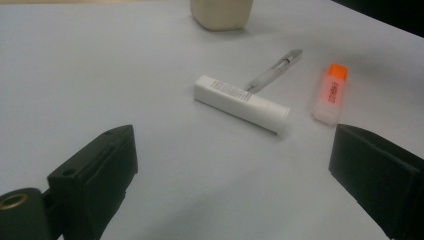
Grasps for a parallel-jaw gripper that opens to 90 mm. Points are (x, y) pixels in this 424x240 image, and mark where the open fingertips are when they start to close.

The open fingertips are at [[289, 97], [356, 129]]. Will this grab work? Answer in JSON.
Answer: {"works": false, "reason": "off_balance"}

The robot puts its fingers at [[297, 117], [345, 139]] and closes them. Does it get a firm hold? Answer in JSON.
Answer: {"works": false, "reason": "misses"}

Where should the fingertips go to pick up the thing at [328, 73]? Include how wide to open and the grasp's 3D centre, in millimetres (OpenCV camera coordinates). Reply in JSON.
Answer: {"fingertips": [[310, 84], [350, 100]], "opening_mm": 47, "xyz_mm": [138, -33, 253]}

